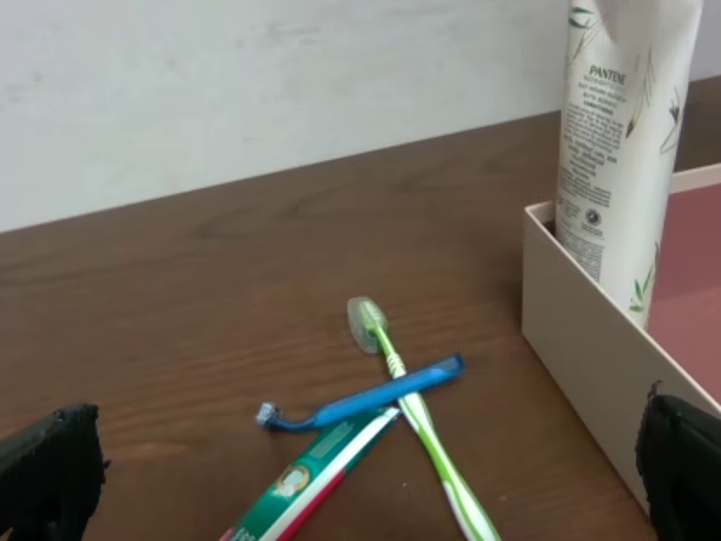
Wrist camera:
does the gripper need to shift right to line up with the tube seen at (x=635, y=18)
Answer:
yes
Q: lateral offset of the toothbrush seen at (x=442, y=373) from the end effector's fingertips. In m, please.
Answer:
0.046 m to the right
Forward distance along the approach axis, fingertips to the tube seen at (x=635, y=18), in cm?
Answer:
around 16.6 cm
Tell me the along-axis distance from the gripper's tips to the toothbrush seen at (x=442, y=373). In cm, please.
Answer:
around 17.8 cm
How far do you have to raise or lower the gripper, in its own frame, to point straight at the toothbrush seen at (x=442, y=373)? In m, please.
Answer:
0.139 m down
